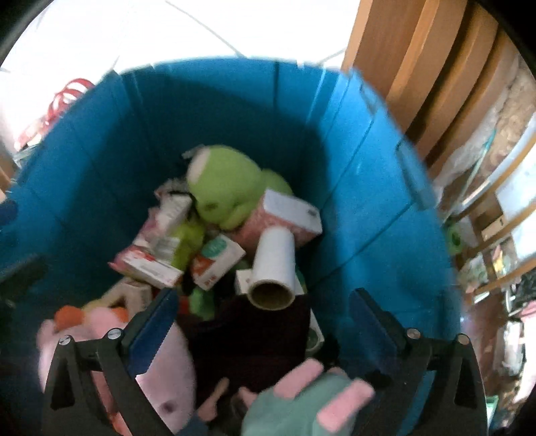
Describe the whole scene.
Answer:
A gripper is reaching into a large blue bin that holds a jumble of soft toys, small packages and a pale cylindrical object. Outside the bin, wooden slats and more clutter can be seen on the right.
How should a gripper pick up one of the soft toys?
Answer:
Pinch its body gently and lift slowly.
What's the white roll near [273, 268]'s width? No need to be exact.
Answer:
4 centimetres
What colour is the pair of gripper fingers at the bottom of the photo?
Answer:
The gripper fingers are black.
